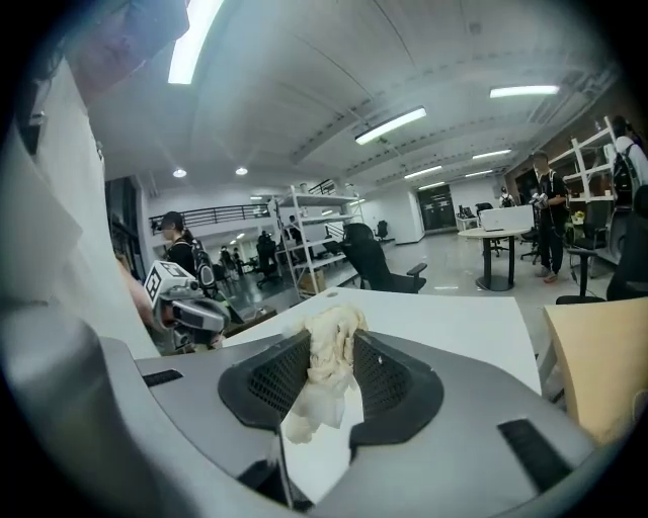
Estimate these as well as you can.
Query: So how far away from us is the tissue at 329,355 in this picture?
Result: 103 millimetres
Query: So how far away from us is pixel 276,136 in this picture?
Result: 2156 millimetres
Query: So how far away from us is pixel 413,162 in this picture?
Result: 3907 millimetres
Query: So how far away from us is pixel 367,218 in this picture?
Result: 5737 millimetres
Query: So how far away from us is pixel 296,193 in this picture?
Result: 2301 millimetres
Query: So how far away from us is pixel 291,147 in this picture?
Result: 2570 millimetres
